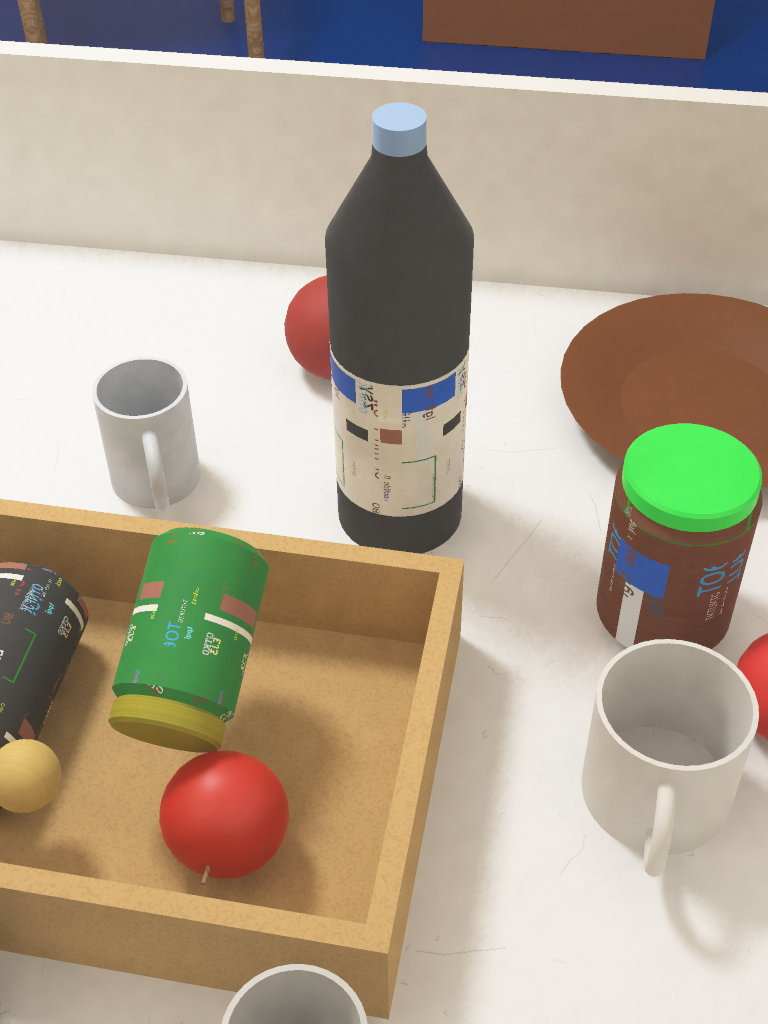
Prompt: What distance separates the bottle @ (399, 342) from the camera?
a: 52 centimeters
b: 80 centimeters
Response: b: 80 centimeters

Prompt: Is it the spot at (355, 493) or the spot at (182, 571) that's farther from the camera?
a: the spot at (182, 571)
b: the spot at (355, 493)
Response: b: the spot at (355, 493)

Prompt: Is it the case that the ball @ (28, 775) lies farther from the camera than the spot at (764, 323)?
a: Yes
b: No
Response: b: No

